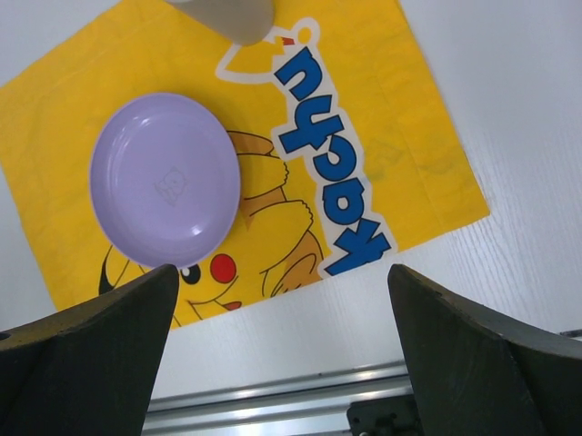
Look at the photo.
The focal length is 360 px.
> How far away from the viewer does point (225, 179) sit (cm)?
~39.9 centimeters
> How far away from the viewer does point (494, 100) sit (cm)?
~32.7 centimeters
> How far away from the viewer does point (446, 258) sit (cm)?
~35.1 centimeters
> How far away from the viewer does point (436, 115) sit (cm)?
~34.1 centimeters
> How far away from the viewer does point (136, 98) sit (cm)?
~39.9 centimeters
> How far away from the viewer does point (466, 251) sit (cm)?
~34.6 centimeters
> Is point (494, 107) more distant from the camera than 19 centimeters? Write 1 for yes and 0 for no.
1
